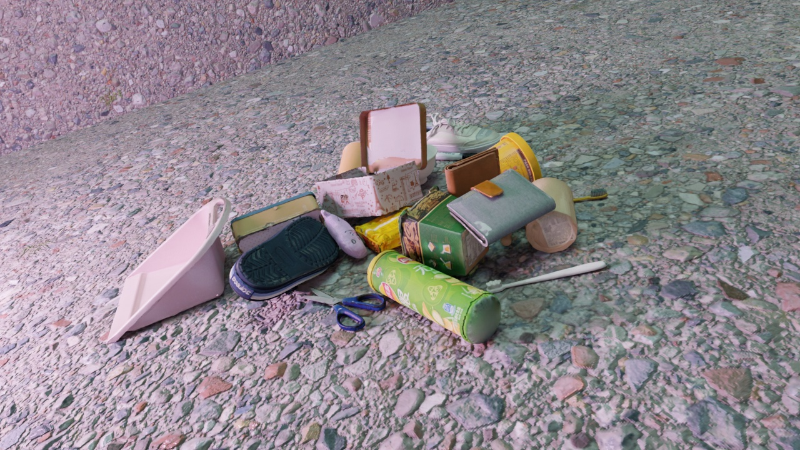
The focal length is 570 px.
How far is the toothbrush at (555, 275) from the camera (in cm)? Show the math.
Opposite edges: (486, 288), (606, 265)
Physical size across the view ≈ 17.9 cm
Size in the image = sqrt((606 - 486)^2 + (288 - 265)^2) = 122 px
Distance from the camera = focal length * physical size / size in the image = 570 * 17.9 / 122 = 83.6 cm
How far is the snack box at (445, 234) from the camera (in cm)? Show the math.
Opposite edges: (420, 199), (467, 274)
Physical size across the view ≈ 14.2 cm
Size in the image = sqrt((467 - 420)^2 + (274 - 199)^2) = 89 px
Distance from the camera = focal length * physical size / size in the image = 570 * 14.2 / 89 = 90.9 cm
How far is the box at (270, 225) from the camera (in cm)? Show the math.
Opposite edges: (234, 238), (318, 204)
Physical size across the view ≈ 17.3 cm
Size in the image = sqrt((318 - 234)^2 + (238 - 204)^2) = 91 px
Distance from the camera = focal length * physical size / size in the image = 570 * 17.3 / 91 = 108.4 cm
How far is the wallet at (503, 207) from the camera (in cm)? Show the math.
Opposite edges: (463, 226), (536, 185)
Physical size across the view ≈ 12.5 cm
Size in the image = sqrt((536 - 463)^2 + (226 - 185)^2) = 84 px
Distance from the camera = focal length * physical size / size in the image = 570 * 12.5 / 84 = 84.8 cm
